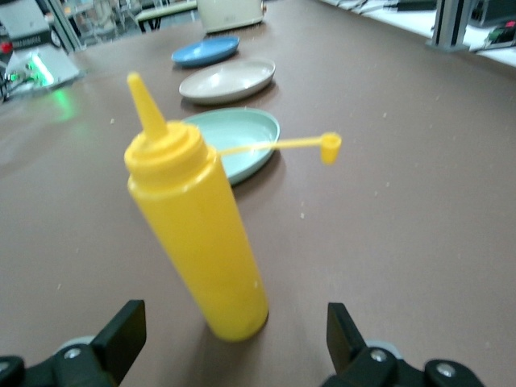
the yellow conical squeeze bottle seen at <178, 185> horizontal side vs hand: Left
